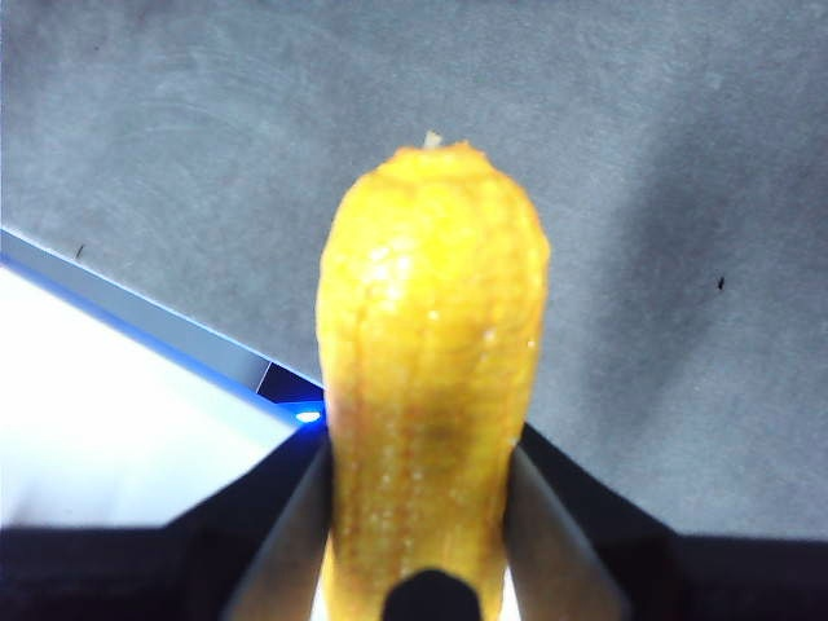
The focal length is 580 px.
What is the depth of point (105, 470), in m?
0.34
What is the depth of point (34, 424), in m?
0.35
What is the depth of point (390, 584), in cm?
10.6
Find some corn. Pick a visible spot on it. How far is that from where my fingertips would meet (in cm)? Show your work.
Where the fingertips would meet: pixel (423, 421), depth ≈ 13.4 cm
Corn: pixel (432, 294), depth ≈ 9.1 cm
Ahead = object depth − fingertip depth = 9.1 − 13.4 = -4.3 cm
Right of the fingertips ≈ 0.1 cm
Down from the fingertips ≈ -2.8 cm
Distance = √(ahead² + right² + down²) = √((-4.3)² + 0.1² + (-2.8)²) = 5.1 cm
